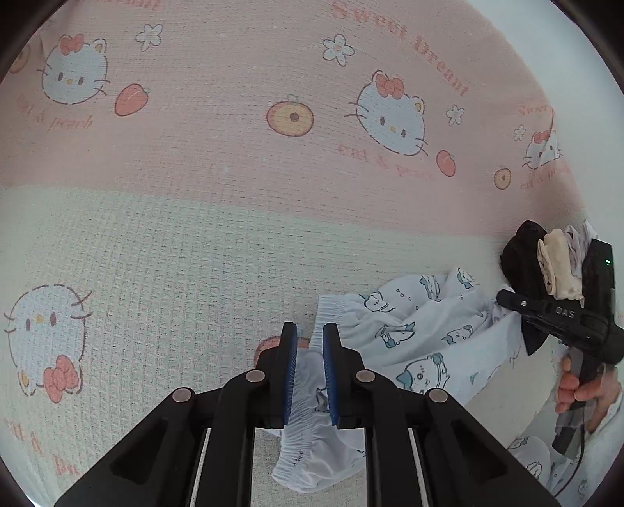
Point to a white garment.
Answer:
[420, 332]

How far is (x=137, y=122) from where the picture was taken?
231mm

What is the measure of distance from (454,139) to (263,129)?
0.40 metres

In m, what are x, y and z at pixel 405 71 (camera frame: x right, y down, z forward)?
(0.165, -0.328, 0.295)

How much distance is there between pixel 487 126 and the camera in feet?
1.25

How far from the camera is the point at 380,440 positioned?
50mm

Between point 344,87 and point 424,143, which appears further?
point 424,143

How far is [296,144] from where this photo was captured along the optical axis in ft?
0.98

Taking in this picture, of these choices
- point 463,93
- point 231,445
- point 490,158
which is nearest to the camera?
point 231,445

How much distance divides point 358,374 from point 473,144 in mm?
577

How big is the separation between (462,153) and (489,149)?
0.09m

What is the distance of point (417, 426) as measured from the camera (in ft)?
0.20

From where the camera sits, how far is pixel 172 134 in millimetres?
247

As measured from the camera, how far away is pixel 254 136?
0.28 metres

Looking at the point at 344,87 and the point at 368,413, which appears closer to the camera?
the point at 368,413

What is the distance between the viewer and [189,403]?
0.06 m

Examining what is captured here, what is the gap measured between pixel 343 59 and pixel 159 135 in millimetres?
287

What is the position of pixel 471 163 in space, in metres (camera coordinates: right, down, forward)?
(0.375, -0.228, 0.434)
